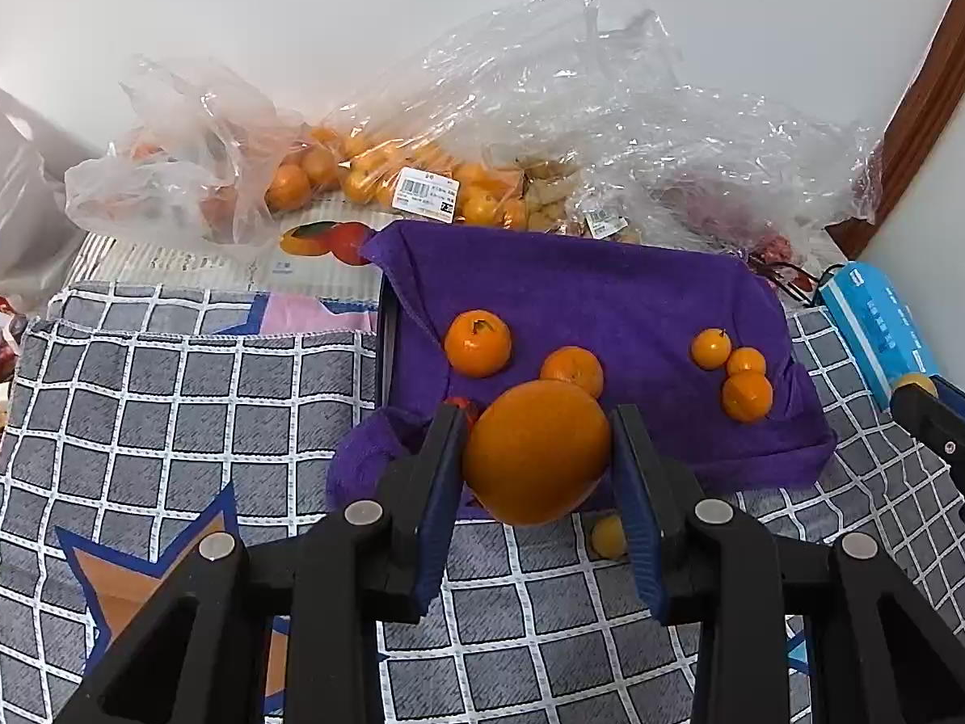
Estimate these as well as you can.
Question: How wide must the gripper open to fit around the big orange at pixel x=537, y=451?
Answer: 1.3 inches or so.

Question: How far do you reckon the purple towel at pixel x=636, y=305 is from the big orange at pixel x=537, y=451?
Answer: 12.7 inches

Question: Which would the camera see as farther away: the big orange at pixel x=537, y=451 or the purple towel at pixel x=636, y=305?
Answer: The purple towel is deeper.

